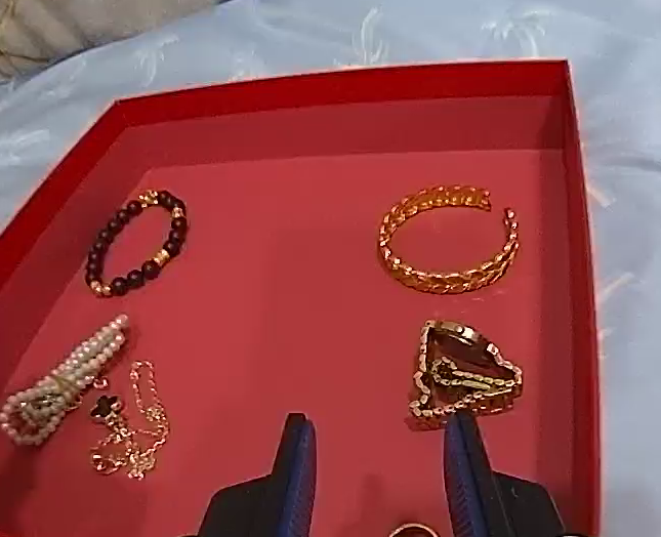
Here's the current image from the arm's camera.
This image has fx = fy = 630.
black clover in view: Yes
